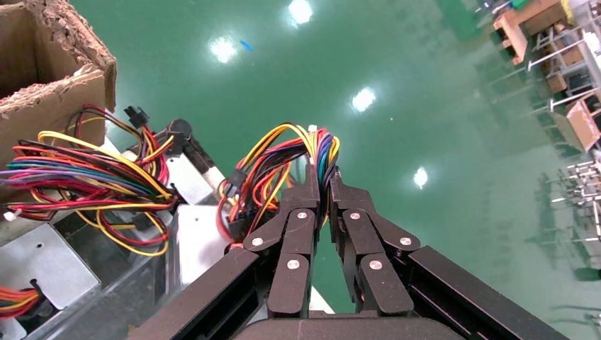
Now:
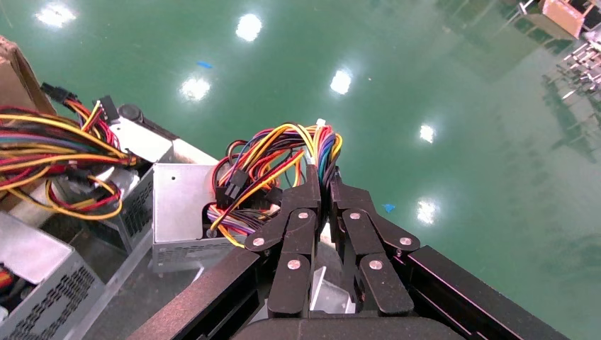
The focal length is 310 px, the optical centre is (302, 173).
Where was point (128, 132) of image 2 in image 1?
[178, 165]
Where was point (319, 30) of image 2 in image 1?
[364, 50]
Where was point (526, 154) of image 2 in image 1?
[500, 239]
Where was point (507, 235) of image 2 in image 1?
hidden
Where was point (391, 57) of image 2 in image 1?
[418, 102]
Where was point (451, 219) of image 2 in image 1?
hidden
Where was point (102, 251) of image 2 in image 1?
[105, 245]
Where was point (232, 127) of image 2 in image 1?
[248, 114]
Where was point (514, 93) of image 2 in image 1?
[512, 178]
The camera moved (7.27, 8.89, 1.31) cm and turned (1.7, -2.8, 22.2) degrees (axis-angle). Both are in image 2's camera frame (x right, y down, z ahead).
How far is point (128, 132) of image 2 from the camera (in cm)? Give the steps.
Match in image 1: (178, 165)
Lens distortion: small
Corrected for the turn = (178, 165) rotated by (-1.7, 2.8, -22.2) degrees = (202, 218)
Parallax in y = 218 - 132 = 86 px
Pixels from centre = 218 - 173 = 45 px
Depth = (focal length · move down - pixels from centre · move ahead) / parallax = (310 · 8.89 - 45 · 1.31) / 86 = (2755.9 - 58.95) / 86 = 2696.95 / 86 = 31.4 cm
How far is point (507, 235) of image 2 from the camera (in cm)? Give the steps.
Match in image 1: hidden, so can't triangulate
Depth ≈ 181.2 cm
